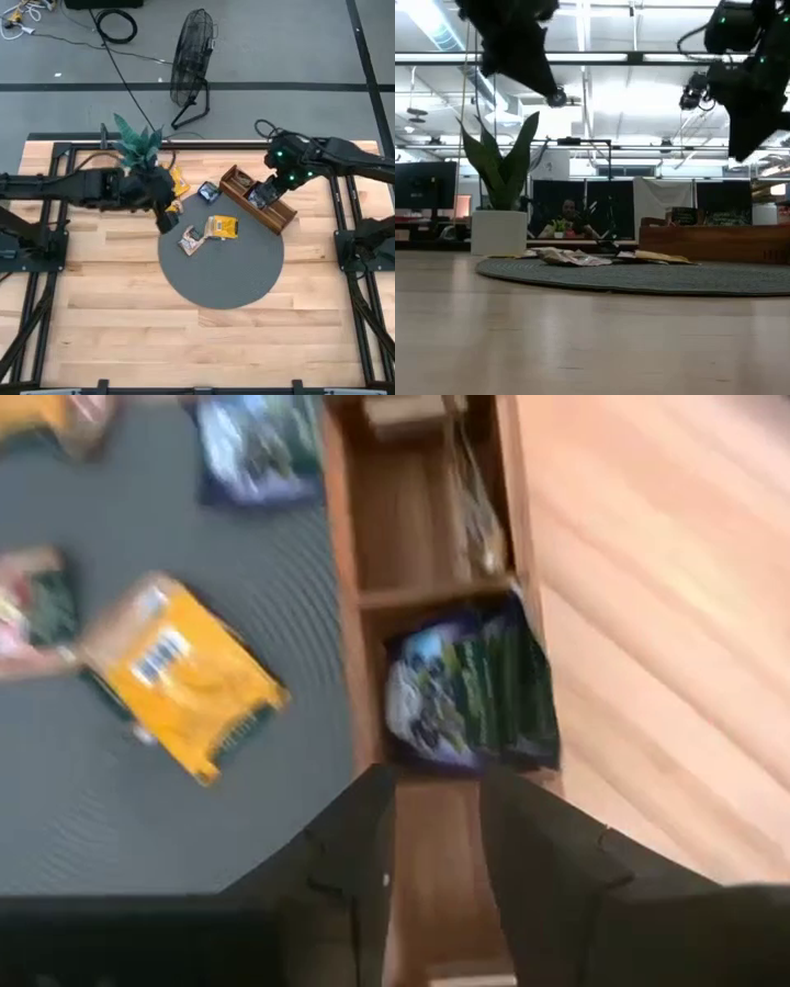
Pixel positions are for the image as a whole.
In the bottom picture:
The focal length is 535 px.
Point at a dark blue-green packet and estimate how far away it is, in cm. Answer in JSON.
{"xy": [471, 696], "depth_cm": 19.7}
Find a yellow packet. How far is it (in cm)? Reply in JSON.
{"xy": [181, 674], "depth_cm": 26.3}
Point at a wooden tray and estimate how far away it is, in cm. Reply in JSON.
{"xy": [442, 826], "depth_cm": 23.0}
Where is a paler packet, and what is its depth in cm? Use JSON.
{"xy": [480, 519], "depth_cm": 22.5}
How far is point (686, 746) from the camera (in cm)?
24.0
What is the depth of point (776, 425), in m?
0.237
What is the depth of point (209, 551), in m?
0.275
